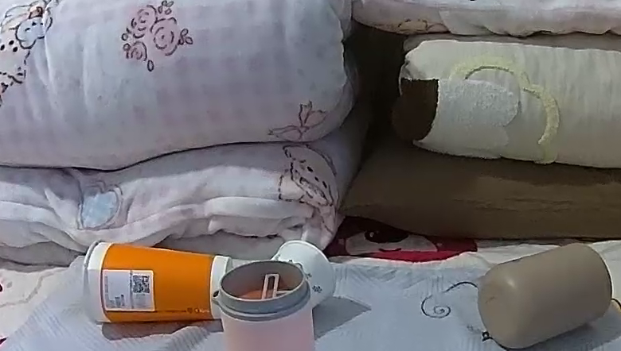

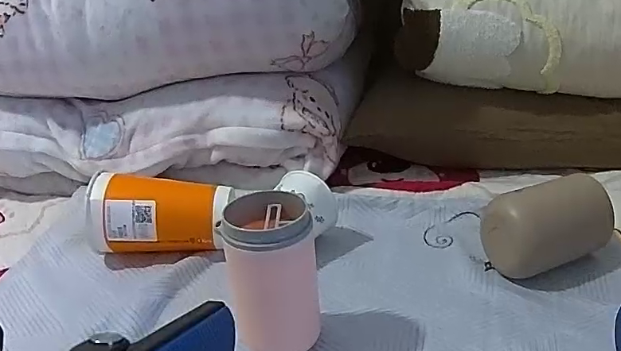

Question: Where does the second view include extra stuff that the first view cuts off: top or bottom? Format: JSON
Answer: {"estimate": "bottom"}

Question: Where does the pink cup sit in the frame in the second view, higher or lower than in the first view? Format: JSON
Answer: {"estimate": "higher"}

